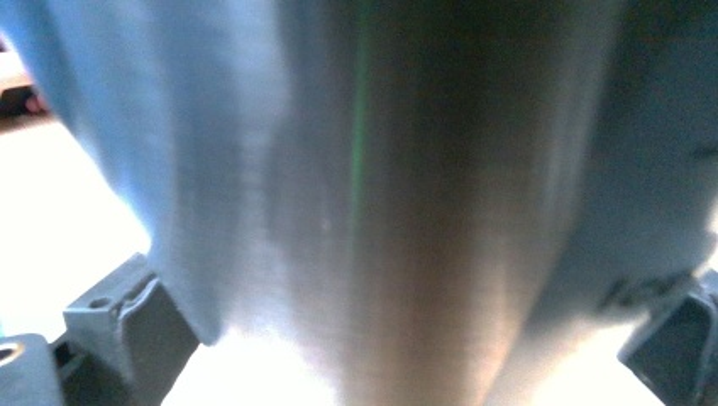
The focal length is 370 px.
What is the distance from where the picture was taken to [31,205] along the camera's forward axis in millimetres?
216

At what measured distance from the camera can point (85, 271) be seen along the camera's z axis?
0.179 m

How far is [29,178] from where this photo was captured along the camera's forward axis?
236 millimetres

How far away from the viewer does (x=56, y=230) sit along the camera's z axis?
0.200m

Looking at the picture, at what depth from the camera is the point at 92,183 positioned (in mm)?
231

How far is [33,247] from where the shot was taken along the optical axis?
0.191m

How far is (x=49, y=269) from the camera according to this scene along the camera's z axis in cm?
18.0

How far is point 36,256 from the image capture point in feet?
0.612

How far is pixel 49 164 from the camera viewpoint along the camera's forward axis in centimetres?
24.8
